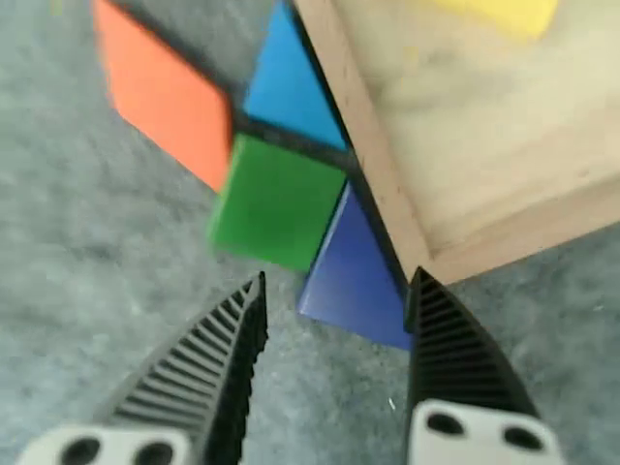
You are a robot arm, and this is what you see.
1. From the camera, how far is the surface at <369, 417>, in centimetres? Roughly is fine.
16 cm
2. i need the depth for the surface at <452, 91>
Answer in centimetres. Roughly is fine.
12 cm
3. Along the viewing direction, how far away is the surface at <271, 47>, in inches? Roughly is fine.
4 in
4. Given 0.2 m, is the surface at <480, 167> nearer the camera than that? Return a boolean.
true
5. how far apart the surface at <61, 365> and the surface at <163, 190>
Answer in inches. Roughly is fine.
3 in
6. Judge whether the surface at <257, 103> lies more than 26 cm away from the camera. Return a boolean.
false
